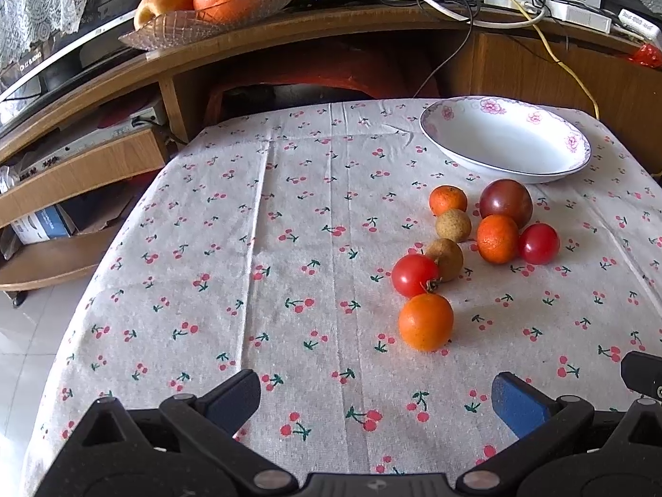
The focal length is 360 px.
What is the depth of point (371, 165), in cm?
33.9
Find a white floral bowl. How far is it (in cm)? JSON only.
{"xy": [502, 137], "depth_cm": 36.1}
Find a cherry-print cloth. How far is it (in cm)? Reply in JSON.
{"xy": [258, 251], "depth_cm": 25.8}
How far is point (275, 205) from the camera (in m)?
0.297
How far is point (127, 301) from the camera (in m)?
0.225
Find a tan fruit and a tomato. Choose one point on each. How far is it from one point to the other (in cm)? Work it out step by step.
Tan fruit: at (444, 251), depth ≈ 22.8 cm
Tomato: at (415, 273), depth ≈ 21.3 cm
Offset in the image plane ≈ 2.6 cm
Depth offset = 22.8 - 21.3 = 1.5 cm
Total distance = sqrt(offset in the image plane^2 + depth offset^2) = sqrt(2.6^2 + 1.5^2) = 3.0 cm
